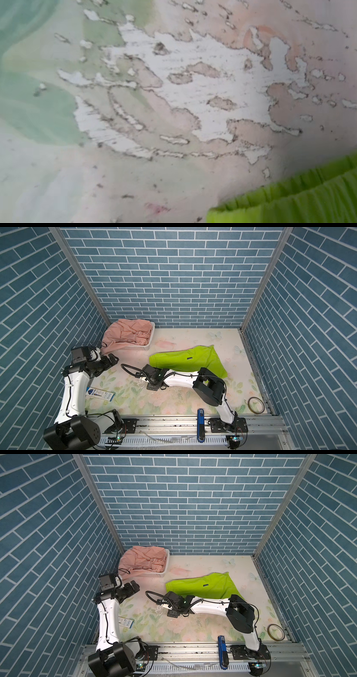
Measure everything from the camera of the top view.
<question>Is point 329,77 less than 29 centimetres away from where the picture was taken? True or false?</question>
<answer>True.</answer>
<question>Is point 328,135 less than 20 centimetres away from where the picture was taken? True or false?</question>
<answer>True.</answer>
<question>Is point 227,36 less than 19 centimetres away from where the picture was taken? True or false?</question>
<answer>True.</answer>
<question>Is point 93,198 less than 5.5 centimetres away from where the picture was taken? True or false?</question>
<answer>False.</answer>
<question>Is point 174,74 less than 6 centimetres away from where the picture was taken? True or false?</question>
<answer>False.</answer>
